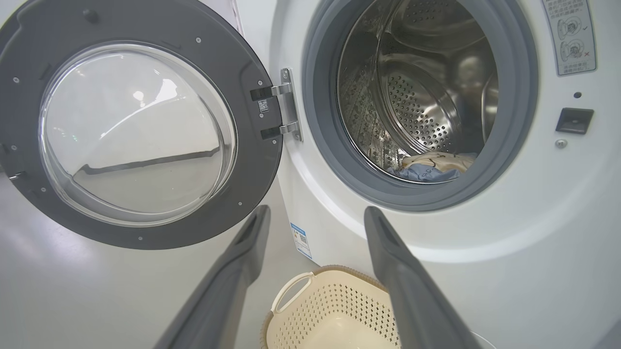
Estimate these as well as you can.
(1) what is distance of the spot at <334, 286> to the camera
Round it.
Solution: 49 centimetres.
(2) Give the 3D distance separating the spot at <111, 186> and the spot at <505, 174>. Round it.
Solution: 54 centimetres.
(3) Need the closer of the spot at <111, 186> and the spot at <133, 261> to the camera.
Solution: The spot at <111, 186>.
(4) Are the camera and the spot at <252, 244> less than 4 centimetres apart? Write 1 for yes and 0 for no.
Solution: 0
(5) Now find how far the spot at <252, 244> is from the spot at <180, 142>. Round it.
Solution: 36 centimetres.
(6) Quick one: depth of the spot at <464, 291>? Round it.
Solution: 32 centimetres.
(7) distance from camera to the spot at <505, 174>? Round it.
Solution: 25 centimetres.
